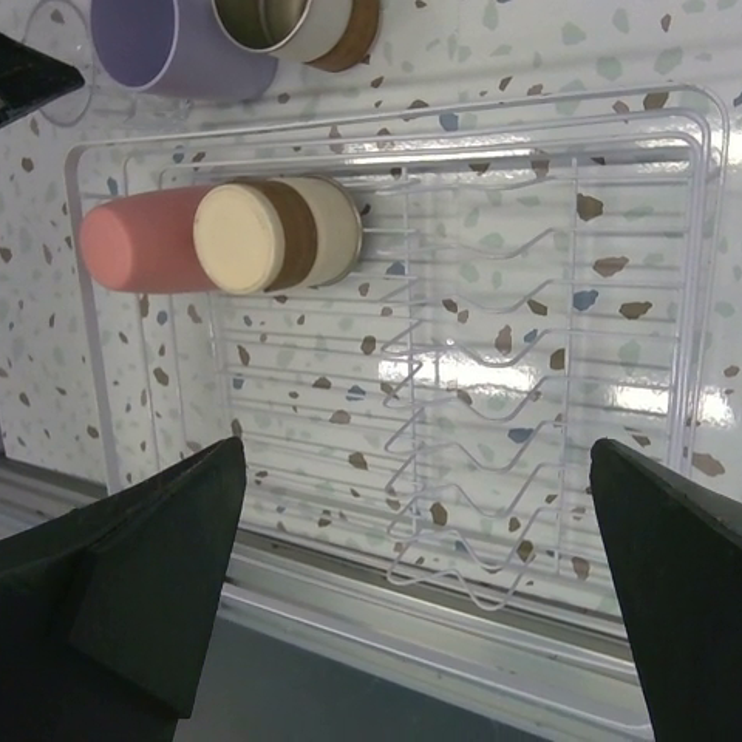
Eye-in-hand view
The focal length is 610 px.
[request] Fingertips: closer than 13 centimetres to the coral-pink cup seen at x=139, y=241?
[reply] no
